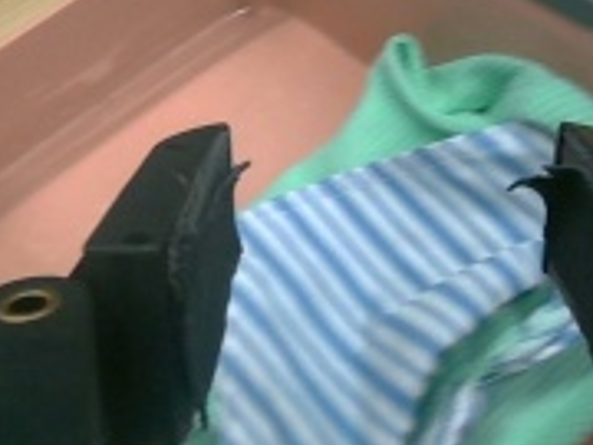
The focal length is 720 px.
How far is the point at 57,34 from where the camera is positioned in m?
0.289

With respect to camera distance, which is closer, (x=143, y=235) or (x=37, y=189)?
(x=143, y=235)

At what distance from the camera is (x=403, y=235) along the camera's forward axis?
0.215m

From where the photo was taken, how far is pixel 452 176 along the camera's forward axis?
0.699ft

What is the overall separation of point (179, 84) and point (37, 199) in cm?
7.7

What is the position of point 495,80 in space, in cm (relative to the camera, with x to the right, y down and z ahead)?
(6.2, -4.4, 21.7)

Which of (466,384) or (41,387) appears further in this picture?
(466,384)

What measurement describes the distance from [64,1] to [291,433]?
0.194 meters

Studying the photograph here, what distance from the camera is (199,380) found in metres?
0.087

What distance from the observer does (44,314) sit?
73mm

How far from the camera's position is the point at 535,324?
0.199m

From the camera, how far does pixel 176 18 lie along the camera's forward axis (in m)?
0.317

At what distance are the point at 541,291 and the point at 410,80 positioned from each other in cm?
8.2

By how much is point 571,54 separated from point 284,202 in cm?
10.0

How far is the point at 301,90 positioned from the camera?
301 mm

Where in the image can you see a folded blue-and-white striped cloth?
(393, 324)

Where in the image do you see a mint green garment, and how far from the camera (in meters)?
(469, 93), 0.225 meters

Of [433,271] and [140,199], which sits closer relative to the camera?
[140,199]

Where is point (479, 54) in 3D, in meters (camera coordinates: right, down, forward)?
(0.060, -0.055, 0.229)
